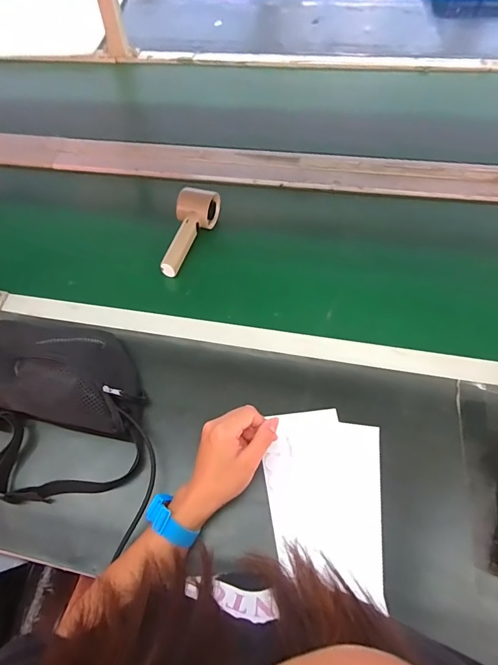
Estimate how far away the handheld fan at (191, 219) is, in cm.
63.2
